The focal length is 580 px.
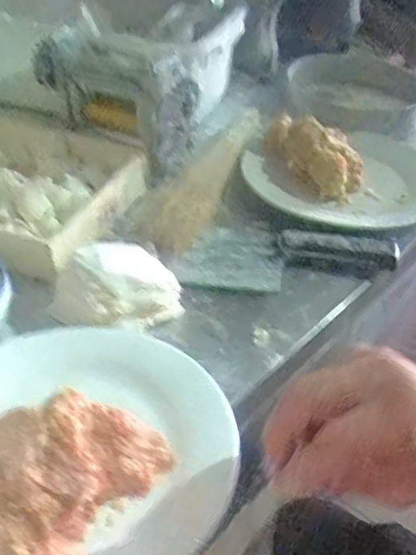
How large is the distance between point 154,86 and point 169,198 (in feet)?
0.402

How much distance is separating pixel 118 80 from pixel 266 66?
35.4 centimetres

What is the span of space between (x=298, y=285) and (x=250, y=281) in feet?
0.149

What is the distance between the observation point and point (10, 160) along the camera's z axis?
0.670 m

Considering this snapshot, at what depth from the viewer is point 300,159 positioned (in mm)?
678

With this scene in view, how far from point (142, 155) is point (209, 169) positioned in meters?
0.081

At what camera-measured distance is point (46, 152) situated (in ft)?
2.227

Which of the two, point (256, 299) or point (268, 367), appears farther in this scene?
point (256, 299)

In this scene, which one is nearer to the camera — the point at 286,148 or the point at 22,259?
the point at 22,259

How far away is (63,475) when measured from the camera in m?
0.336

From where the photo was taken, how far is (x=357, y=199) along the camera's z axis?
666mm

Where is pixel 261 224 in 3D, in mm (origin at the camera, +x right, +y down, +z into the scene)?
(57, -55, 619)

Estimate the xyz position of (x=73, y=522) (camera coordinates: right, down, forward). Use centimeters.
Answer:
(-8.1, 14.8, 34.5)

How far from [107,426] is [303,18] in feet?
2.995

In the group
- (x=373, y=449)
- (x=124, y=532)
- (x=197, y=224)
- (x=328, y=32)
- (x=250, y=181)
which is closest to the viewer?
(x=373, y=449)

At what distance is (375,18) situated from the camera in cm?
127.4

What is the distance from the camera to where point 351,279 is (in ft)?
1.813

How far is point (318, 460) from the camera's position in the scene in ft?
0.972

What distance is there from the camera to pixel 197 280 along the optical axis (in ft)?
1.809

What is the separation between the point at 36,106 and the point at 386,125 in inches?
18.89

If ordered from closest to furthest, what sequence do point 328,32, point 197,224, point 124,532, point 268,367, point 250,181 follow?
point 124,532, point 268,367, point 197,224, point 250,181, point 328,32

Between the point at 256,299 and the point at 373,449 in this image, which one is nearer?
the point at 373,449

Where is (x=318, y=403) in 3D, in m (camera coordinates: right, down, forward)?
(0.059, 0.067, 0.301)
